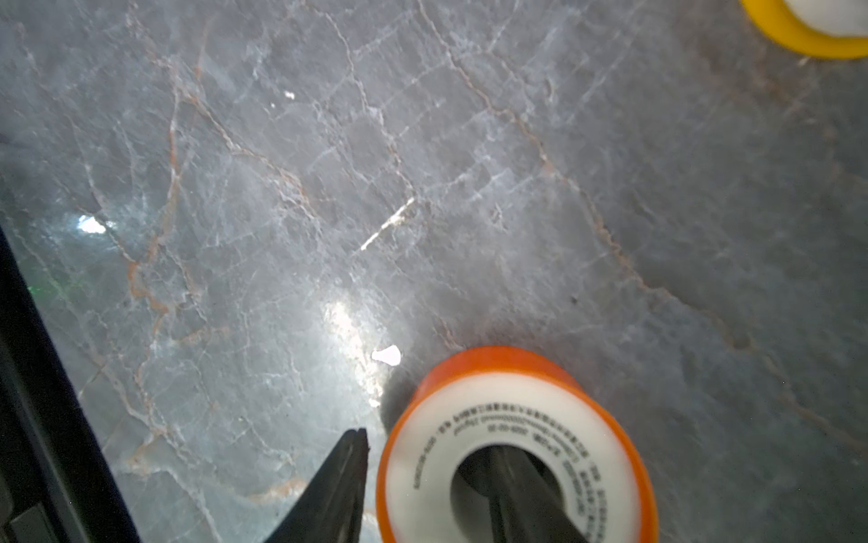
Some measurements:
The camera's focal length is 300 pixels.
To center the orange spool at <512, 408> on the tool axis, the gripper moves 23 millimetres to the right and 21 millimetres up.
